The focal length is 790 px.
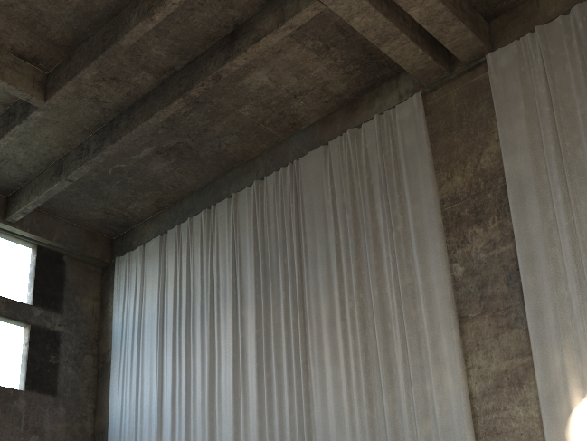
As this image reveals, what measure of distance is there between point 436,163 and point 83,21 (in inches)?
217

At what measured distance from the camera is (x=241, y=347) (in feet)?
43.2

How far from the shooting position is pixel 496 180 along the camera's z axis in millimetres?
11161

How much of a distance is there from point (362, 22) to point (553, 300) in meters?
4.54

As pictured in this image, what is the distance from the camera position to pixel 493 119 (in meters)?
11.6

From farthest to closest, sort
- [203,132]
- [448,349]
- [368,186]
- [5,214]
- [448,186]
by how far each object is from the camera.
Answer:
[5,214] > [203,132] > [368,186] > [448,186] > [448,349]

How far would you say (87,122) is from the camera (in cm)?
1379

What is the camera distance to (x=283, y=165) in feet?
47.0

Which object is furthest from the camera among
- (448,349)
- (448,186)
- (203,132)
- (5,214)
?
(5,214)

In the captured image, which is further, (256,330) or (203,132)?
(203,132)

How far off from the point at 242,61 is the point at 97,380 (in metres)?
7.74

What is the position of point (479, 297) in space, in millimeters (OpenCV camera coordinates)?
(2472, 1031, 10652)

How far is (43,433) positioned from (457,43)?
32.9 ft

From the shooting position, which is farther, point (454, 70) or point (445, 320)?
point (454, 70)

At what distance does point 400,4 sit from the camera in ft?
36.3

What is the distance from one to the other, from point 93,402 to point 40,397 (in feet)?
4.08

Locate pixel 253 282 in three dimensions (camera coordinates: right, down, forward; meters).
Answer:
(-0.68, 1.05, 13.53)

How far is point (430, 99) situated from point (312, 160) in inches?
87.7

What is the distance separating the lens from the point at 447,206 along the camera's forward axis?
11567 mm

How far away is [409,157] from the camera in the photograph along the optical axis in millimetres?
12150

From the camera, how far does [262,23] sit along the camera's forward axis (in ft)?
38.1

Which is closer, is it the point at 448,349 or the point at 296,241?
the point at 448,349

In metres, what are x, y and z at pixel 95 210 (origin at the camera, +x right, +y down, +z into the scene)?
(-4.08, -0.20, 16.34)
